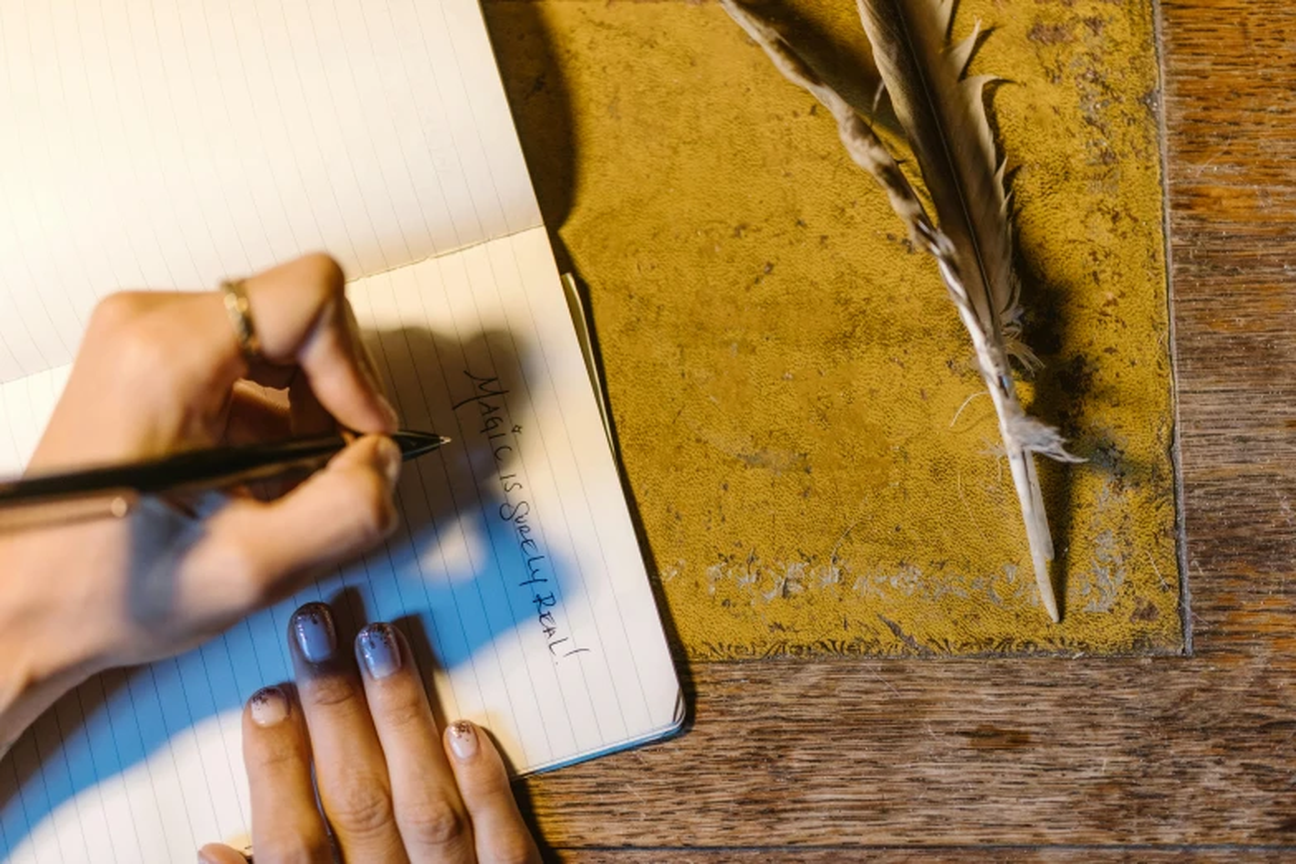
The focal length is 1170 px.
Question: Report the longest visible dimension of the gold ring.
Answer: 2 centimetres.

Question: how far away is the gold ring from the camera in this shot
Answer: 25 centimetres.

